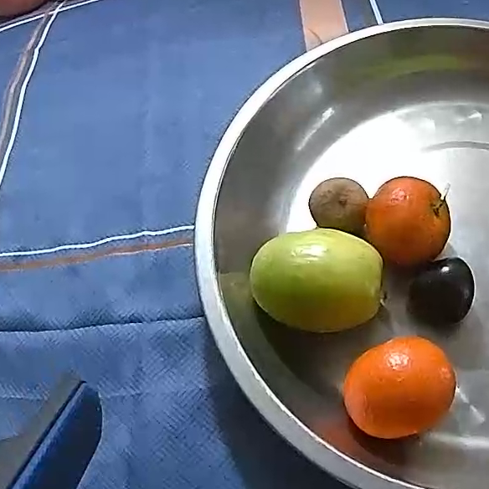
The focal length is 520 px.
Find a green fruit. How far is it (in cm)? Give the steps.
Pixel: (318, 280)
Edge pixels: (250, 280), (381, 280)
Size in the image = 381 - 250 = 131 px
True size ≈ 4.8 cm
Depth = focal length · true size / size in the image = 520 · 4.8 / 131 = 19.1 cm
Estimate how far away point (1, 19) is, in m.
0.364
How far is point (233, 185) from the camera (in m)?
0.215
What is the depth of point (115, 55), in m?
0.307
